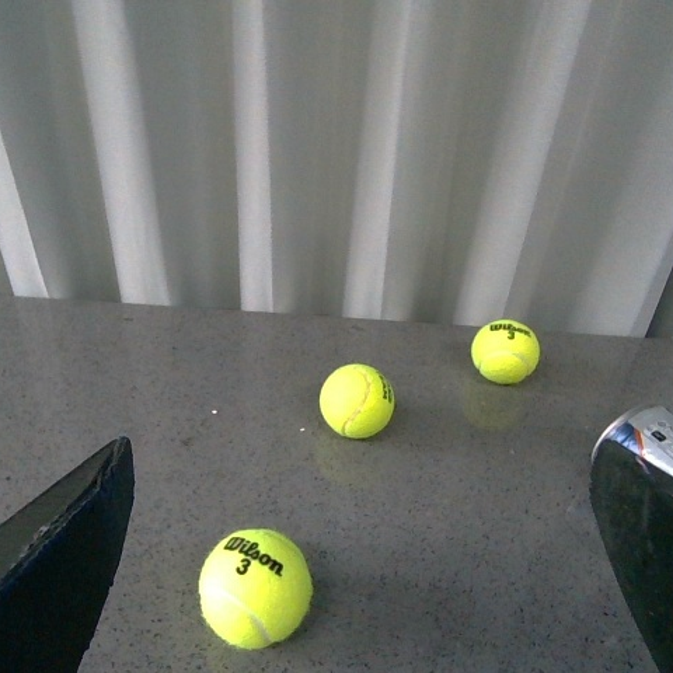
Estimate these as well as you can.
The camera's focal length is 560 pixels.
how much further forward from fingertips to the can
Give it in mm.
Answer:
about 210 mm
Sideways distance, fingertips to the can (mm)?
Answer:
219 mm right
